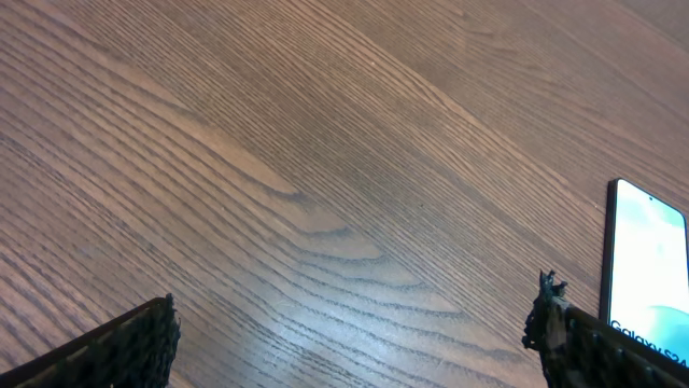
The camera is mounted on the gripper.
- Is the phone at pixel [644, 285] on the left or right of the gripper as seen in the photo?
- right
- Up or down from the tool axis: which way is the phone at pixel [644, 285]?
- down
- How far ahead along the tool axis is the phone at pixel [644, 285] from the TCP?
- about 147mm
